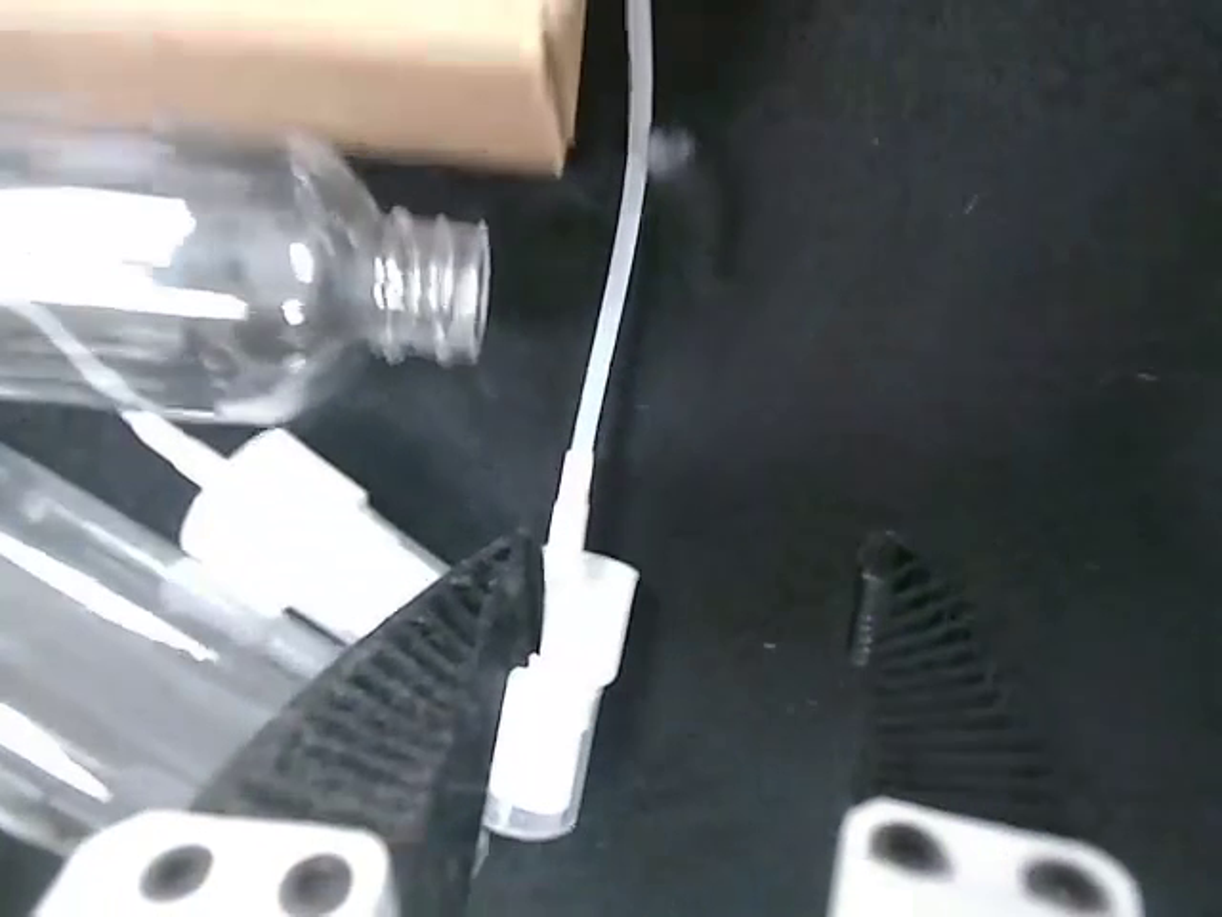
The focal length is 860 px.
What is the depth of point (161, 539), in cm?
13.7
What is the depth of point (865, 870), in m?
0.08
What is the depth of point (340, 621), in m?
0.13
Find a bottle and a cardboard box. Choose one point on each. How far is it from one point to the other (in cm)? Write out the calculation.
Bottle: at (226, 272), depth ≈ 10.5 cm
Cardboard box: at (430, 81), depth ≈ 9.2 cm
Difference across the image ≈ 3.2 cm
Depth difference = 10.5 − 9.2 = 1.3 cm
Distance = √(difference across the image² + depth difference²) = √(3.2² + 1.3²) = 3.5 cm
